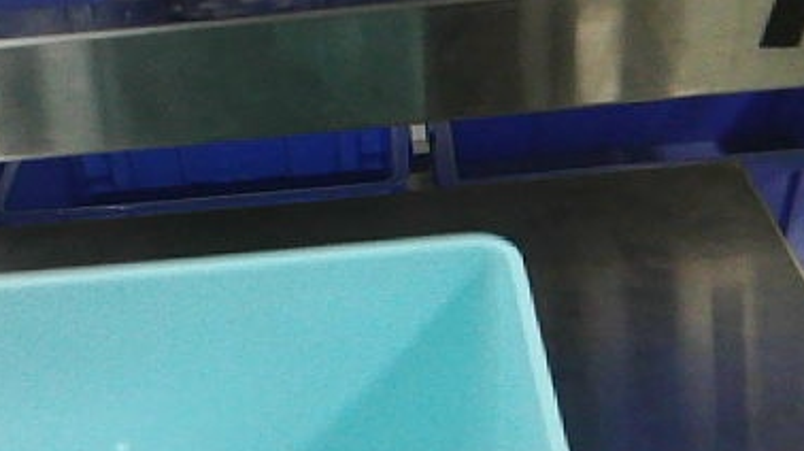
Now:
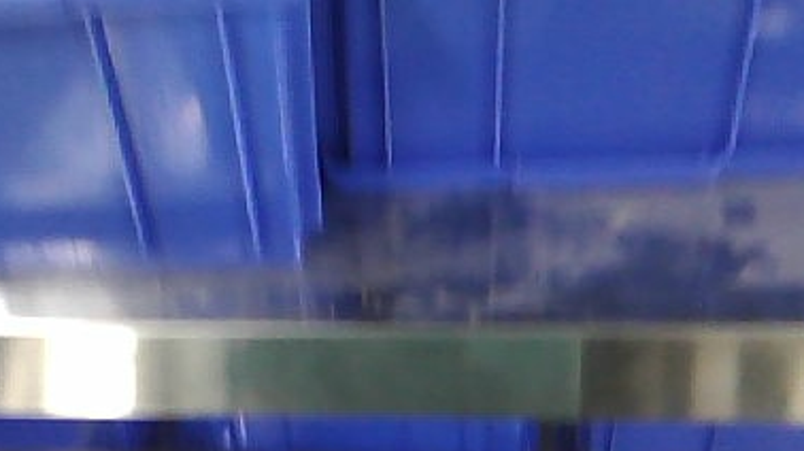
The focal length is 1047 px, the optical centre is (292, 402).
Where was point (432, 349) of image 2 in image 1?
[241, 44]
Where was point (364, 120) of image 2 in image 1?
out of view
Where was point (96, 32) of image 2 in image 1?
out of view
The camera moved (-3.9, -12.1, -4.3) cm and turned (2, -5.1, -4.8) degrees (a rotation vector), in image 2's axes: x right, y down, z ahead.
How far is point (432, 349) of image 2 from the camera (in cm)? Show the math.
Same point in image 1: (241, 44)
Lens distortion: small
With the camera's turn undone = (241, 44) rotated by (-2, 5.1, 4.8) degrees = (363, 85)
Disparity in y = 85 - 349 = -264 px
Pixels from centre = 85 - 402 = -317 px
Depth = (focal length * move down - pixels from centre * move ahead) / disparity = (1047 * (-12.1) - (-317) * (-4.3)) / (-264) = (-12668.7 - 1363.1) / (-264) = -14031.8 / (-264) = 53.2 cm
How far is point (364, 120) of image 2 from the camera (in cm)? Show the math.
Same point in image 1: out of view, so can't triangulate
Estimated depth ≈ 60.3 cm
